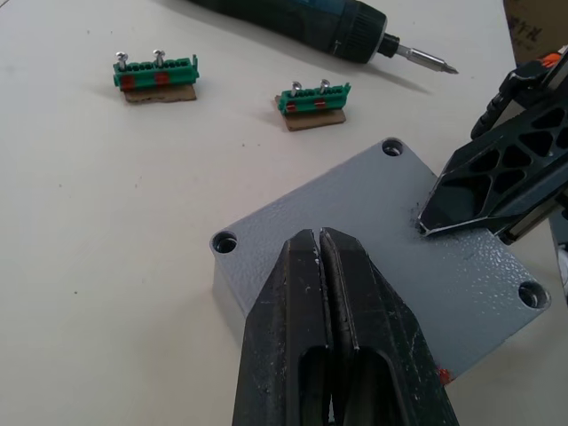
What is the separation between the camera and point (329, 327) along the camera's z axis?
2.50 inches

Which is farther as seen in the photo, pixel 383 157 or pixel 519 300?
pixel 383 157

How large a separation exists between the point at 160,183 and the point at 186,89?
6.9cm

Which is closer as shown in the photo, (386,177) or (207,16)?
(386,177)

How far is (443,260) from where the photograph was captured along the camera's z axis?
106 millimetres

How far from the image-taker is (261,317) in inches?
2.60

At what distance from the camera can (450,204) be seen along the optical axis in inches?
4.39

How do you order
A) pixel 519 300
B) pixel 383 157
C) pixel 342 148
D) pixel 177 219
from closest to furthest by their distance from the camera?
pixel 519 300 < pixel 383 157 < pixel 177 219 < pixel 342 148

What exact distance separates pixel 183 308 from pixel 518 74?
0.160 meters

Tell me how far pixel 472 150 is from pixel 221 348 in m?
0.123

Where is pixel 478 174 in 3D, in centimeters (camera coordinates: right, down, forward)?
(6.2, -1.2, 11.2)

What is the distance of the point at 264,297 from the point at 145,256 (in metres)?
0.106

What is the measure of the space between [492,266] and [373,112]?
16.2cm

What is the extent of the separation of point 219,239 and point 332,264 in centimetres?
4.6

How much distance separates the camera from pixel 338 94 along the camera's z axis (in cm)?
22.0

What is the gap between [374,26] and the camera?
23.4 cm

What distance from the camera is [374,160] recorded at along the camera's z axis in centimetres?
12.3

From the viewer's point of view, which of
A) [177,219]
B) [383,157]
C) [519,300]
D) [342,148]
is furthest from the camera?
[342,148]

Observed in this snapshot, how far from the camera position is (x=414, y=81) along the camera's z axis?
26.9 centimetres

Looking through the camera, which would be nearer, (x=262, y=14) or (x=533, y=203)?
(x=533, y=203)

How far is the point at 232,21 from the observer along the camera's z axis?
0.253 metres

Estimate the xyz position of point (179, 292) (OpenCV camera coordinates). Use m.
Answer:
(-0.047, 0.036, 0.155)

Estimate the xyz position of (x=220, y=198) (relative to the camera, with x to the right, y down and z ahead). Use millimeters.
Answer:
(-34, -7, 185)
